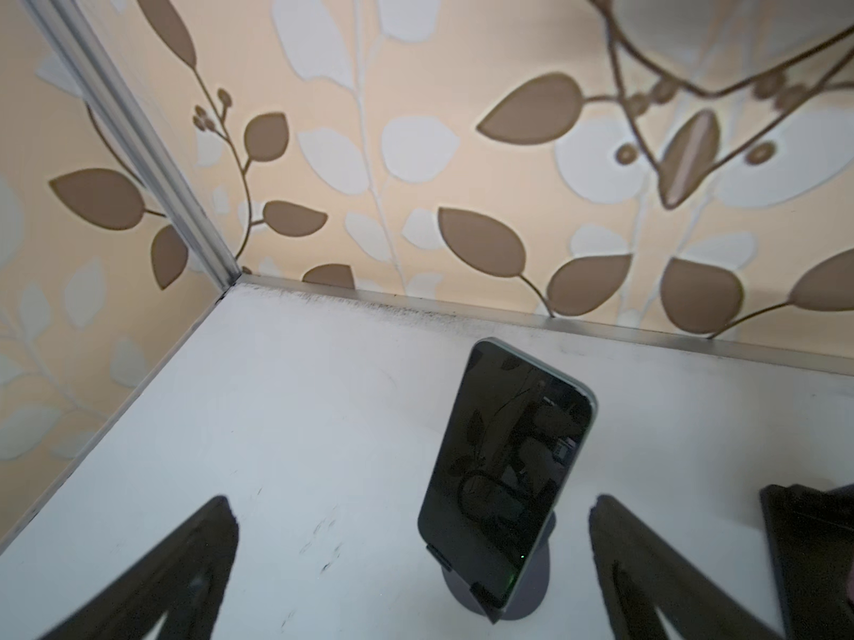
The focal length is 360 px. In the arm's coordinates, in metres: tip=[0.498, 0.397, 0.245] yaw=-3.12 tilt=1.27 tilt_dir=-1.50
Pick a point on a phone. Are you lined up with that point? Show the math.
Phone: at (523, 414)
Spot straight below the gripper: (462, 634)
Error right in the picture ≈ 0.051 m
Error up in the picture ≈ 0.070 m
Picture right, in the arm's axes = (cos(yaw), sin(yaw)) = (cos(-3.12), sin(-3.12)) = (-1.000, -0.022)
Picture up, in the arm's axes = (-sin(yaw), cos(yaw)) = (0.022, -1.000)
Move = error right * picture right + error up * picture up = 0.051 * (-1.000, -0.022) + 0.070 * (0.022, -1.000) = (-0.049, -0.071) m
Goal = tip + move = (0.498, 0.397) + (-0.049, -0.071) = (0.449, 0.326) m
Distance to move = sqrt((-0.049)^2 + (-0.071)^2) = 0.086 m
Lined up (within 0.02 m)? 0.086 >= 0.02, so no
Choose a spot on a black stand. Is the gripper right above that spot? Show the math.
Black stand: at (814, 521)
Spot straight below the gripper: (462, 634)
Error right in the picture ≈ 0.256 m
Error up in the picture ≈ 0.049 m
Picture right, in the arm's axes = (cos(yaw), sin(yaw)) = (cos(-3.12), sin(-3.12)) = (-1.000, -0.022)
Picture up, in the arm's axes = (-sin(yaw), cos(yaw)) = (0.022, -1.000)
Move = error right * picture right + error up * picture up = 0.256 * (-1.000, -0.022) + 0.049 * (0.022, -1.000) = (-0.255, -0.055) m
Goal = tip + move = (0.498, 0.397) + (-0.255, -0.055) = (0.243, 0.342) m
Distance to move = sqrt((-0.255)^2 + (-0.055)^2) = 0.261 m
Lined up (within 0.02 m)? 0.261 >= 0.02, so no
